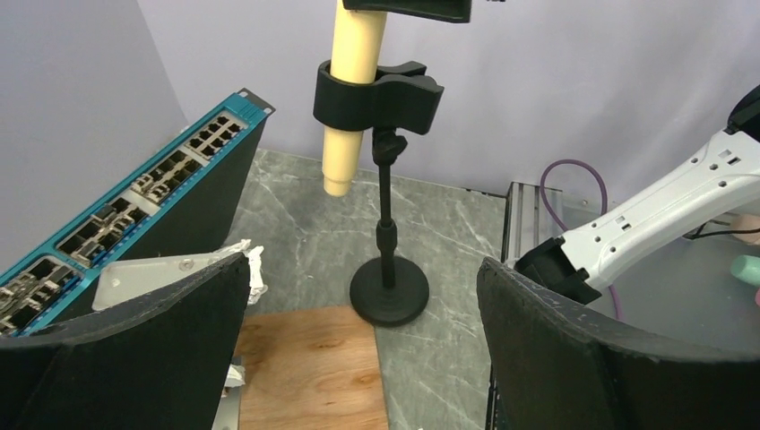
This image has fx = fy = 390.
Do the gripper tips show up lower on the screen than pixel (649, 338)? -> no
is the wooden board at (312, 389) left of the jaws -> yes
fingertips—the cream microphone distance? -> 174 mm
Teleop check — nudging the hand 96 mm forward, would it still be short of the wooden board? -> no
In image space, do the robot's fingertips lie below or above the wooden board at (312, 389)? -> above
